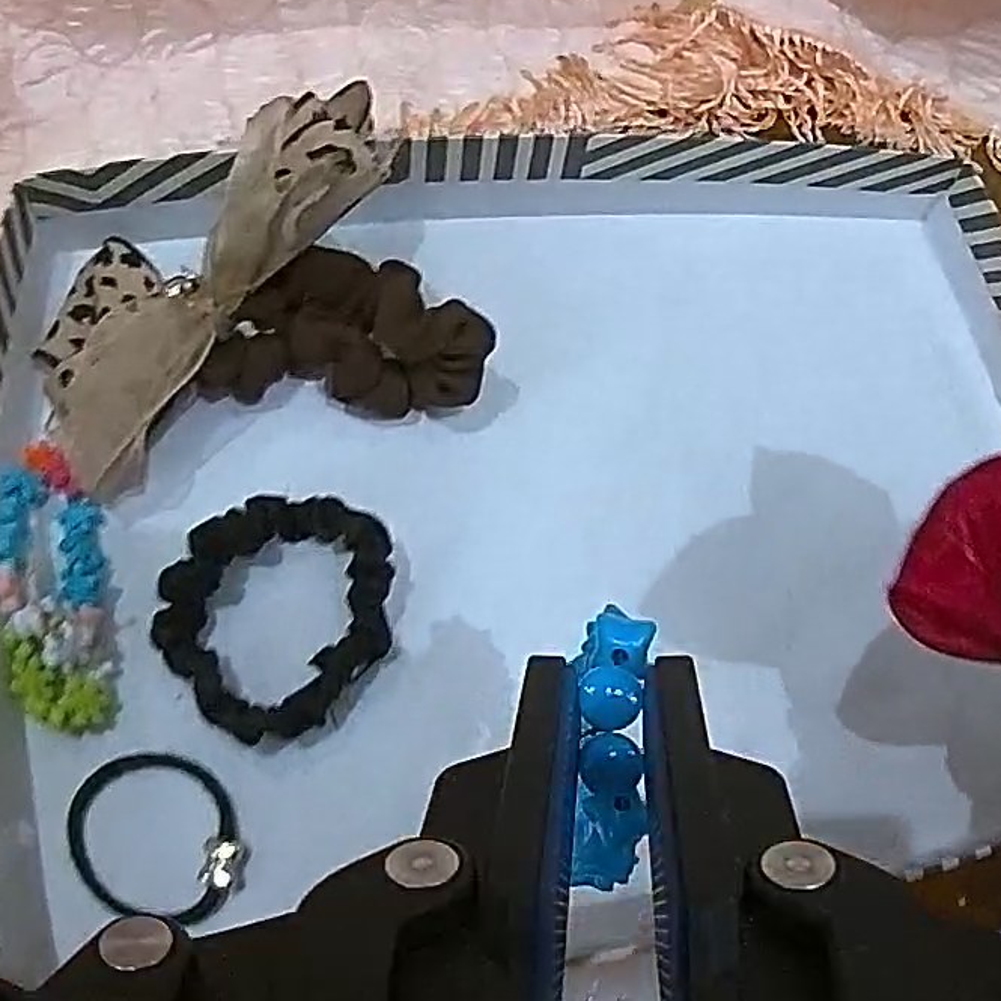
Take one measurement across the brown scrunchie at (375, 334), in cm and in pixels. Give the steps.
Real span ≈ 4.1 cm
Opposite edges: (340, 405), (359, 254)
Span in pixels = √((359 - 340)² + (405 - 254)²) = 152 px
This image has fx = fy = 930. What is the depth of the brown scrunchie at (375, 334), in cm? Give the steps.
Distance = focal length × real span / span in pixels = 930 × 4.1 / 152 = 25.1 cm
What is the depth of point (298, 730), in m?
0.205
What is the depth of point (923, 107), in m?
0.373
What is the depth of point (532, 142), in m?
0.274
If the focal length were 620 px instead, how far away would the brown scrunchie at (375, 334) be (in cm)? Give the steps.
Distance = focal length × real span / span in pixels = 620 × 4.1 / 152 = 16.7 cm
